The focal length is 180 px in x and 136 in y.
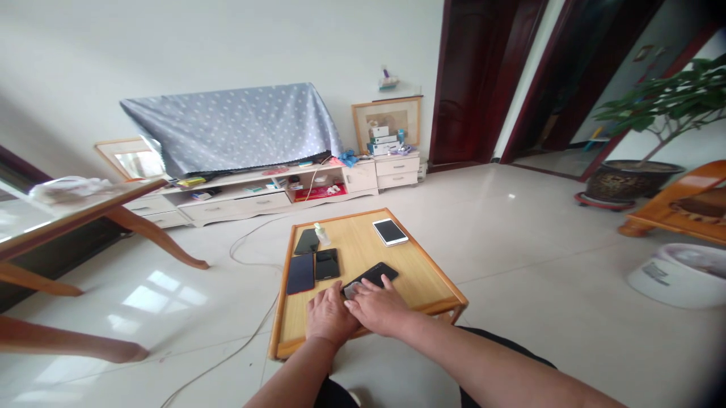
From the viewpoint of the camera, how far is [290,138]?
1.584m

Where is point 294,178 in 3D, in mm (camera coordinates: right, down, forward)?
(-797, -461, 2059)

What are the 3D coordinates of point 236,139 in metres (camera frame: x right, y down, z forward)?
(-1.098, -0.789, 1.549)

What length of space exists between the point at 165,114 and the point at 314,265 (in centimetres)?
195.6

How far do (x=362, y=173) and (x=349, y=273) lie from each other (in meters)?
1.456

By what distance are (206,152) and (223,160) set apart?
0.443 feet

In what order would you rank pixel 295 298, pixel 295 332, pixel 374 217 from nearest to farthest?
pixel 295 332
pixel 295 298
pixel 374 217

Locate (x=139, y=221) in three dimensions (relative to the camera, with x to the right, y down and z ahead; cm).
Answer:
(-127.8, 9.3, 103.1)

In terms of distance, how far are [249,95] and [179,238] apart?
6.839 ft

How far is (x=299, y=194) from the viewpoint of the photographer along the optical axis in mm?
2082

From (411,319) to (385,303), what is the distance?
55 mm

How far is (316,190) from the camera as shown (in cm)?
211.2

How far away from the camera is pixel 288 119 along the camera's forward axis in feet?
4.894

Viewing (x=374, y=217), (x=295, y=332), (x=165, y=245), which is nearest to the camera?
(x=295, y=332)

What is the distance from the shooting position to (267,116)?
1.442 metres

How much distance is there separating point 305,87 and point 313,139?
45.6 centimetres

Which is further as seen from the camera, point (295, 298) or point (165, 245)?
point (165, 245)

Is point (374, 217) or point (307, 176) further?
point (307, 176)

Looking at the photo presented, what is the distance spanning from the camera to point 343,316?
1.204 ft

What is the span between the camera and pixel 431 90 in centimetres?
176.0

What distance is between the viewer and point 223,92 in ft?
4.281

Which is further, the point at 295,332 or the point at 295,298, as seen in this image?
the point at 295,298

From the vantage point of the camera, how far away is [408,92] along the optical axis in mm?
1723
